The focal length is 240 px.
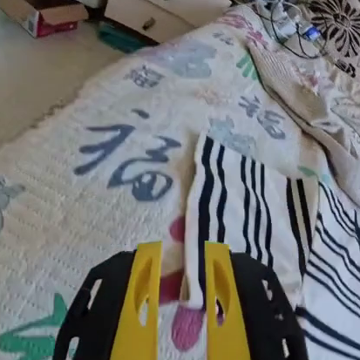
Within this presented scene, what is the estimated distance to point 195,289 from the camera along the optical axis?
0.202 metres

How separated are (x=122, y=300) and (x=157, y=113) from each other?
270 mm

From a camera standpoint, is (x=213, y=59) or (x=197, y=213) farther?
(x=213, y=59)

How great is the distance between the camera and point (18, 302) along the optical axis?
0.480 feet

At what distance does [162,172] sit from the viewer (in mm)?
268

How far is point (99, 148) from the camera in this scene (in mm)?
254

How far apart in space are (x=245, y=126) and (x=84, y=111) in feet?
0.788

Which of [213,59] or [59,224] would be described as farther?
[213,59]

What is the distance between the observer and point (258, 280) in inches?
3.43

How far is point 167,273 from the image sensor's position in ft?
0.683

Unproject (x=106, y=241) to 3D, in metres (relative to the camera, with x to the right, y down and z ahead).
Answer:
(-0.064, 0.052, 0.202)

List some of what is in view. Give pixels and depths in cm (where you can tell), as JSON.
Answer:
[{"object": "floral pillow", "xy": [359, 40]}, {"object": "bedspread", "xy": [24, 231], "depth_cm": 17.9}, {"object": "cardboard box", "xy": [40, 7]}]

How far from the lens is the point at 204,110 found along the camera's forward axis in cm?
36.0

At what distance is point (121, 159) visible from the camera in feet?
0.842

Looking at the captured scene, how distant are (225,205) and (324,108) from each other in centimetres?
38.1

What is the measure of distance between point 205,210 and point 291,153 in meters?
0.243

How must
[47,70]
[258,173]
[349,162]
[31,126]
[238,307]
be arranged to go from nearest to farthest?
[238,307]
[31,126]
[258,173]
[349,162]
[47,70]

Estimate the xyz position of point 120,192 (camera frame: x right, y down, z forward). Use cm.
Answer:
(-5.8, 1.2, 23.4)
